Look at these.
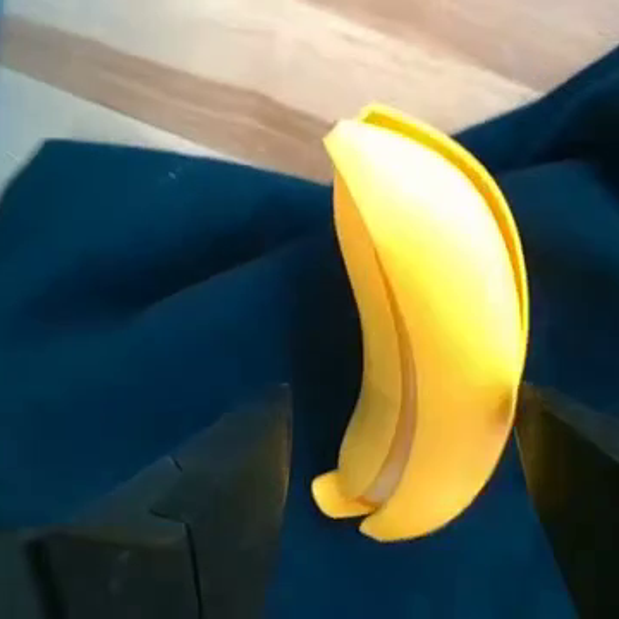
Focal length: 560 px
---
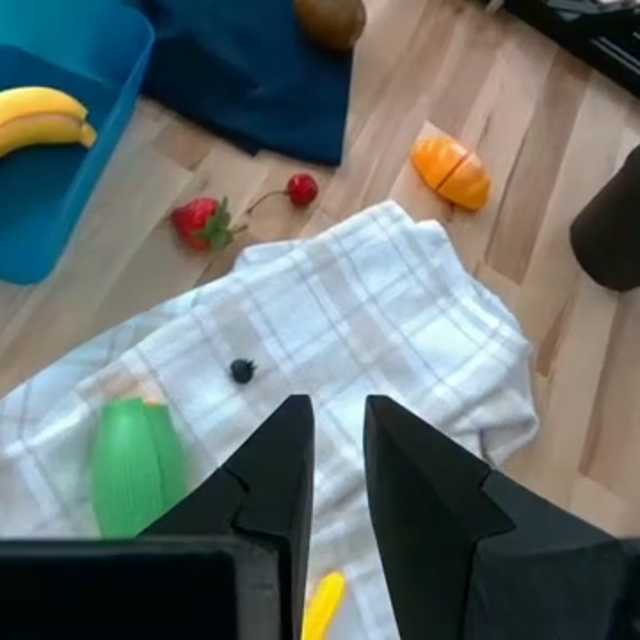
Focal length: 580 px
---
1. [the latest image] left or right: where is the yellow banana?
Left
